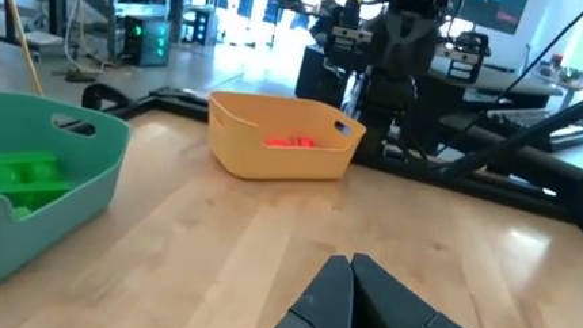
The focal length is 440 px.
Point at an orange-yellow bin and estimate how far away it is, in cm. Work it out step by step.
Pixel: (255, 110)
Edges: (209, 135), (362, 135)
Size in pixels = 362 - 209 = 153 px
True size ≈ 20.9 cm
Depth = focal length × true size / size in pixels = 440 × 20.9 / 153 = 60.1 cm
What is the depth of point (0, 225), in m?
0.27
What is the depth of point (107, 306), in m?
0.31
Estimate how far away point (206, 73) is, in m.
4.51
